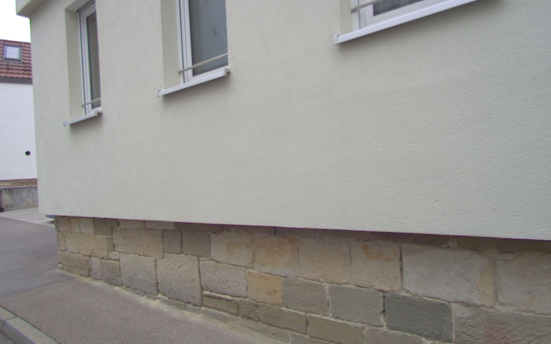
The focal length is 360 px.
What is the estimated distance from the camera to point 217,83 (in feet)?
9.46

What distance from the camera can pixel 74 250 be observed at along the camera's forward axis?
16.3 metres

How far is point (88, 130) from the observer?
4.14 metres

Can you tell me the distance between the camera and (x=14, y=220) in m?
11.8

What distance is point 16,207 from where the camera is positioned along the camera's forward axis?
48.9 ft

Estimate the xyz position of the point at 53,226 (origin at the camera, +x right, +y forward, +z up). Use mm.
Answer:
(-6280, 9714, -1495)

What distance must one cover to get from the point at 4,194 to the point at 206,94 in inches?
640

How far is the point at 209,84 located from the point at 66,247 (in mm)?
16638

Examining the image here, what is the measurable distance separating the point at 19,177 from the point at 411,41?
17810 mm

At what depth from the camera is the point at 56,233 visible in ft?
27.8

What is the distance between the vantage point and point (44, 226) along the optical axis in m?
9.84

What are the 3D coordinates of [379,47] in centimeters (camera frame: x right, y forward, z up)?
(60, 215, 71)

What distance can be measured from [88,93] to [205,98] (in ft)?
8.26

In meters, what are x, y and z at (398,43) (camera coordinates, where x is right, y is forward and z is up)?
(0.68, 2.07, 0.71)

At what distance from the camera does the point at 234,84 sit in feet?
9.09

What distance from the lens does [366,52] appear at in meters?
2.19
